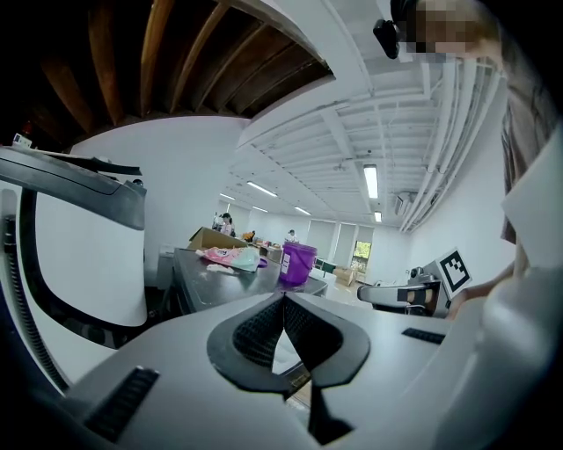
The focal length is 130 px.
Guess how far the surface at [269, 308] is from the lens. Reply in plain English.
The z-distance from the camera to the surface at [269, 308] is 0.3 feet.
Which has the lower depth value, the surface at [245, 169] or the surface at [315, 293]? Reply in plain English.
The nearer to the camera, of the surface at [245, 169] and the surface at [315, 293], is the surface at [315, 293].
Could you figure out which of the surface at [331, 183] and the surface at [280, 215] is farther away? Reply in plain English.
Between the surface at [331, 183] and the surface at [280, 215], the one lying at greater depth is the surface at [280, 215].
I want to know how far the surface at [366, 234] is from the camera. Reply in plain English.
The distance from the camera to the surface at [366, 234] comes out to 14.6 feet.
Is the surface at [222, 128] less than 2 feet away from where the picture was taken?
No.
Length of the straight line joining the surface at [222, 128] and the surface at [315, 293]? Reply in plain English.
Taking depth into account, the surface at [222, 128] and the surface at [315, 293] are 6.2 feet apart.
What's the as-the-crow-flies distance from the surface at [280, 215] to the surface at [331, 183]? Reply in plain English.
The straight-line distance between the surface at [280, 215] and the surface at [331, 183] is 9.8 feet.
